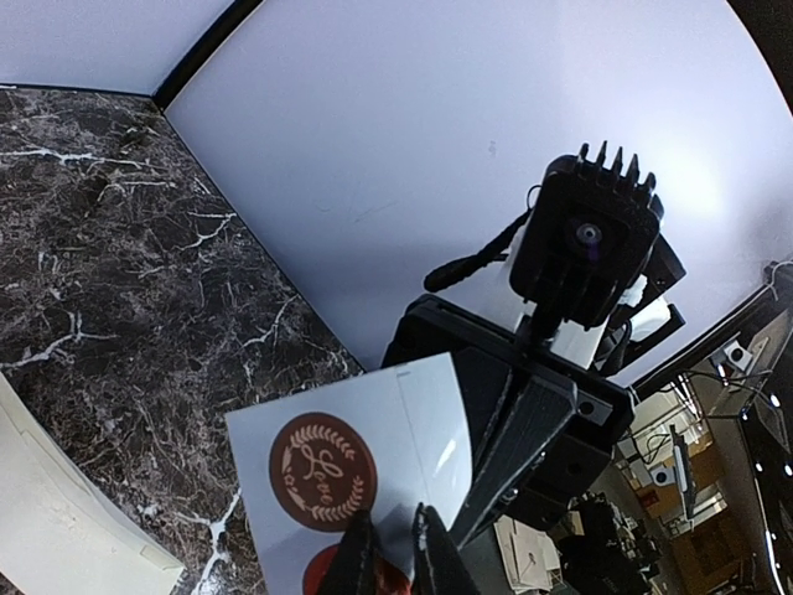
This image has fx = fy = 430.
Input: please estimate depth for the round brown seal at pixel (324, 474)
Output: 9.3 cm
Input: Next target the envelope at pixel (67, 542): what gripper-frame move gets the fingertips there?
Output: left: 23.1 cm, down: 15.7 cm and forward: 5.7 cm
Input: Would you say the round brown seal at pixel (324, 474) is left or right of the gripper?
Output: left
Input: Up or down in my own frame, to aim at the round brown seal at pixel (324, 474)?
Output: up
